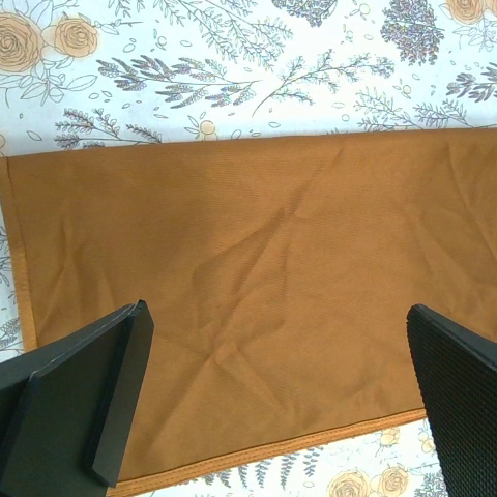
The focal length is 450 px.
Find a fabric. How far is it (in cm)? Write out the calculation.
Pixel: (279, 240)
Endpoints: (295, 136), (326, 441)
Apparent span = sqrt((326 - 295)^2 + (441 - 136)^2) = 307 px
Physical span: about 23.8 cm
Distance from the camera = focal length * physical span / apparent span = 450 * 23.8 / 307 = 34.9 cm
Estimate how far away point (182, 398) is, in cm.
31.9
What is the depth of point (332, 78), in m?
0.350
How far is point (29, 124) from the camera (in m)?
0.291
